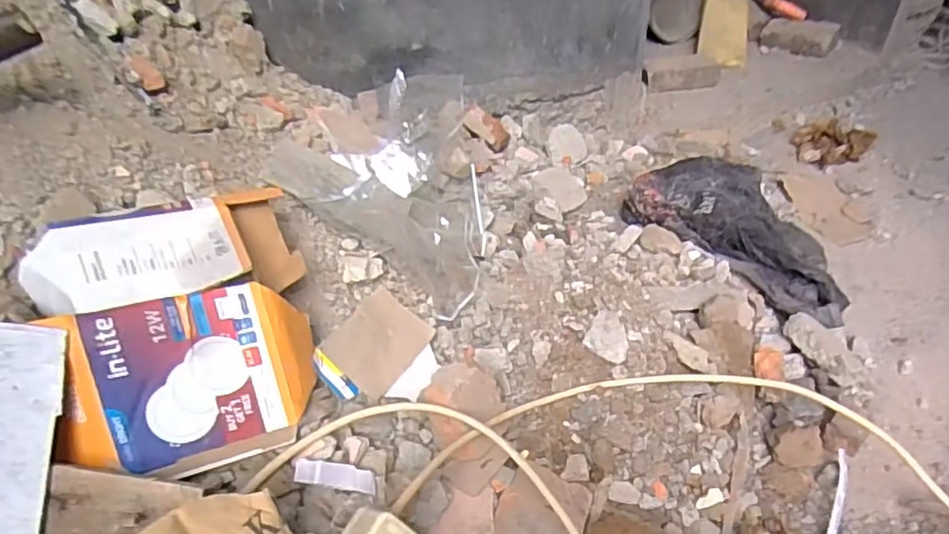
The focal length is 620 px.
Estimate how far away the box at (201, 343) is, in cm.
60.8
